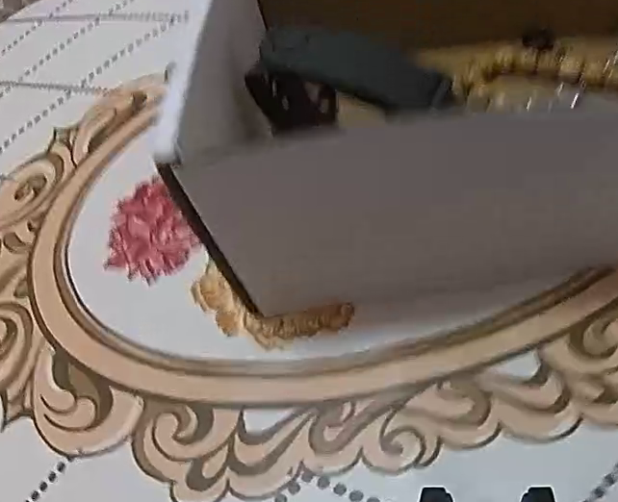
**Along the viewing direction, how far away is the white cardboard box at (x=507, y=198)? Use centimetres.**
13.4 cm

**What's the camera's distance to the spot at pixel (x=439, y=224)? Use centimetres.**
14.3 cm

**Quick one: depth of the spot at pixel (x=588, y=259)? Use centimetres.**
15.7 cm

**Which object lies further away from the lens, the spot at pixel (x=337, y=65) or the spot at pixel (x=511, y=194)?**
the spot at pixel (x=337, y=65)

